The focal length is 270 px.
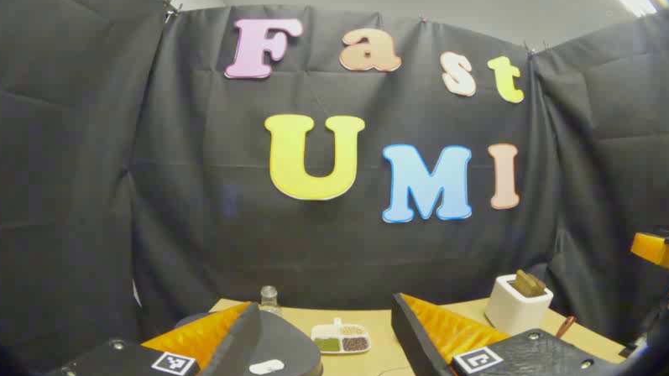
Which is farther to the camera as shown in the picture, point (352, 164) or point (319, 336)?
point (352, 164)

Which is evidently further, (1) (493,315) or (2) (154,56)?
(2) (154,56)

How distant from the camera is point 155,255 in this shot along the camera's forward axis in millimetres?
809

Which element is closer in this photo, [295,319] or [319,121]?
[295,319]

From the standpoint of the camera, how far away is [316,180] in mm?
922

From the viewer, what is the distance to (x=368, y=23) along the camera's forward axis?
92.9 cm

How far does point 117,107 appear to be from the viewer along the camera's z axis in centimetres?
69.4

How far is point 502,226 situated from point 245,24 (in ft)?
4.860

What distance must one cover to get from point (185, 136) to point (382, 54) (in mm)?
842

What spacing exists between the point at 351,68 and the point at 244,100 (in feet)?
1.401

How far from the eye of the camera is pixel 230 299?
90.0 cm

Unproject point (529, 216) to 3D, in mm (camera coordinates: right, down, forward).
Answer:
(921, 172, 1016)

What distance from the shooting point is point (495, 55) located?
98.8 cm

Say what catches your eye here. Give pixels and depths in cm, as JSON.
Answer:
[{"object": "white chopstick holder", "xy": [518, 305], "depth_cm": 55.9}, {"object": "little bottle", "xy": [269, 298], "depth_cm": 61.2}]

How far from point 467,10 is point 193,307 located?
144.20 inches

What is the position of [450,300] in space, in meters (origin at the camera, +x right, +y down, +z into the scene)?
(0.502, 0.561, 0.989)

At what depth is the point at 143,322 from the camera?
0.771 metres

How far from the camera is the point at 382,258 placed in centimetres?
95.3
